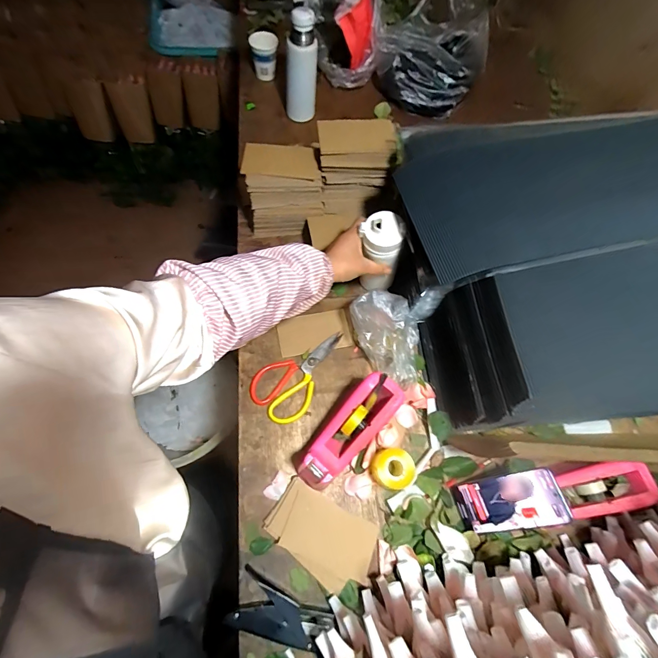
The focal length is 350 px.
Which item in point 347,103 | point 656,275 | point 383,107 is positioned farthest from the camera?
point 347,103

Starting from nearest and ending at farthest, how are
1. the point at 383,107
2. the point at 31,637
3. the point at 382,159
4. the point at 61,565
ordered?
the point at 31,637
the point at 61,565
the point at 382,159
the point at 383,107

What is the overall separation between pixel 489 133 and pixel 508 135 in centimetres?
3.0

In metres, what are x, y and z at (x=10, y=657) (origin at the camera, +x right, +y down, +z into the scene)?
(-0.167, 0.171, 0.180)

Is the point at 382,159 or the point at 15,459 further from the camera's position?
the point at 382,159

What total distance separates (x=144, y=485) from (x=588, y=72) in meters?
1.343

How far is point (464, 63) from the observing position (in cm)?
93.0

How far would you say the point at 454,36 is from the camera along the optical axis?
0.924 meters

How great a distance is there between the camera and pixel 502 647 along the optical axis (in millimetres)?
380

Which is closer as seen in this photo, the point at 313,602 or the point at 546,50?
the point at 313,602

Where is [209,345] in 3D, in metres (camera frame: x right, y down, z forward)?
(-0.129, 0.017, 0.370)

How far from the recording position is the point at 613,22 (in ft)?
2.840

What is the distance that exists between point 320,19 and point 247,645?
1.463 metres

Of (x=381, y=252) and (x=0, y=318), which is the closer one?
(x=0, y=318)

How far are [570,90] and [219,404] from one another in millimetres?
1483

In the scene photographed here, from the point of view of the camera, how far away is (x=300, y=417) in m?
0.621

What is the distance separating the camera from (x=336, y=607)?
51.4cm

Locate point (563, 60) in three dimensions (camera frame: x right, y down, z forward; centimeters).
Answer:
(66.5, -76.6, 100.7)

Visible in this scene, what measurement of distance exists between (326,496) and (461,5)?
47.86 inches

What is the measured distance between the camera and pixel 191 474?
3.135 feet

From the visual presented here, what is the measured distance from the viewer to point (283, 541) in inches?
21.27

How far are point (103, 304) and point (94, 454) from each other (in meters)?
0.124

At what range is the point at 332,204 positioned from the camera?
70.7 cm
